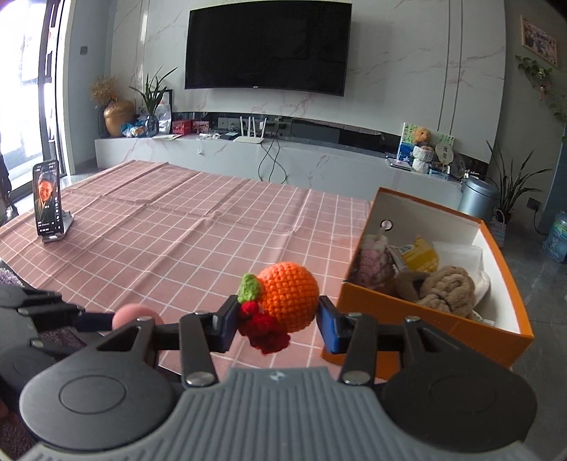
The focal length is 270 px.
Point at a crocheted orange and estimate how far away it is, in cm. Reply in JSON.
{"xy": [290, 290], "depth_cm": 12.3}
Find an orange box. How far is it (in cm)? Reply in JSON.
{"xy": [414, 216], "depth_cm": 42.9}
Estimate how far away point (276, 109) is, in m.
1.753
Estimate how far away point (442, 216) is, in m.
0.402
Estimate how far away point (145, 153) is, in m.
1.930
